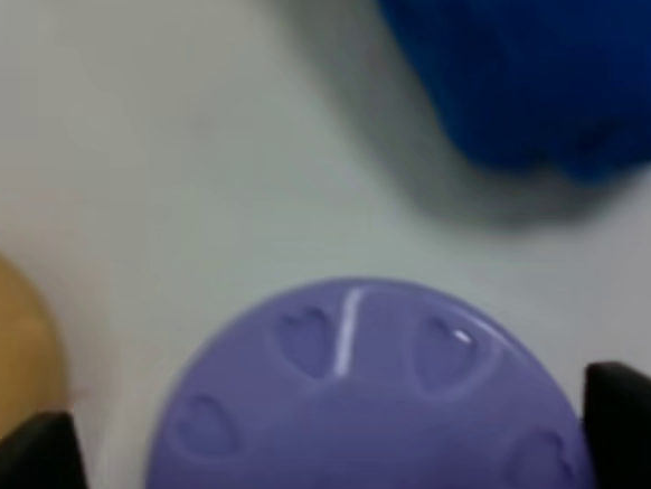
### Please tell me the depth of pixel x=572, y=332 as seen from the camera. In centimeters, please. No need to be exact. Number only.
15

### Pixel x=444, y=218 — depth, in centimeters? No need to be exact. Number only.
16

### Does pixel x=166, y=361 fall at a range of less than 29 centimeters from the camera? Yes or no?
yes

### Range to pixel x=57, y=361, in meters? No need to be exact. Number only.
0.16

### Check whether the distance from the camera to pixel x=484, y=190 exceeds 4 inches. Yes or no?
yes

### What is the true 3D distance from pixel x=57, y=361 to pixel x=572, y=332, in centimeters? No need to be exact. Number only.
12

